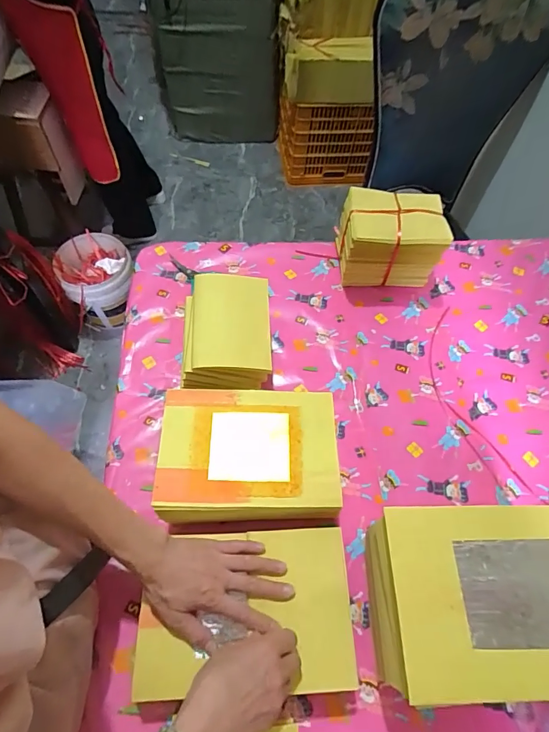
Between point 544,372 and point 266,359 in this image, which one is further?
point 544,372

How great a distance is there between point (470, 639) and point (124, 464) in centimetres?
46.6

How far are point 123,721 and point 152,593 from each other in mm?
162

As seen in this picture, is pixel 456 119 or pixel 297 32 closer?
pixel 456 119

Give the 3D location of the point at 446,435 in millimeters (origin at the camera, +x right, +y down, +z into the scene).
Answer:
(270, 110, 643)

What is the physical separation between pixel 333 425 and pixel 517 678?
30.6 centimetres

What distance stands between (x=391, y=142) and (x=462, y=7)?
326mm

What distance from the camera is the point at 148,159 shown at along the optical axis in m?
1.913

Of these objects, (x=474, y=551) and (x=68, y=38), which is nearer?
(x=474, y=551)

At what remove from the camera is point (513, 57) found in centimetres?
95.9

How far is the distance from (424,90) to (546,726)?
1248 millimetres

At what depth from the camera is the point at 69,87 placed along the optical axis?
1.230m

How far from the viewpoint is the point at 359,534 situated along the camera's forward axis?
57.4 cm

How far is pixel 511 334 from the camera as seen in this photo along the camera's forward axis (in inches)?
28.99

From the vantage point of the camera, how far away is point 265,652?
389mm

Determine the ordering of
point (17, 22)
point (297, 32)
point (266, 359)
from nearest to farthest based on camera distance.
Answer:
point (266, 359), point (17, 22), point (297, 32)

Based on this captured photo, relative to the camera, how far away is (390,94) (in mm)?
1068

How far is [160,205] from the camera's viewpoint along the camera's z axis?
1.876 meters

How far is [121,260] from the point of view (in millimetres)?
1425

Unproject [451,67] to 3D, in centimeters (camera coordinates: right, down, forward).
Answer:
(43.0, -72.5, 99.2)

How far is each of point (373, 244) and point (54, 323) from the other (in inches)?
47.93

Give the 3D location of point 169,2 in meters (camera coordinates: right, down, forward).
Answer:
(-0.426, -1.476, 1.657)

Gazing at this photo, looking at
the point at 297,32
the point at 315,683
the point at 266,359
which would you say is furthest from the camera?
the point at 297,32
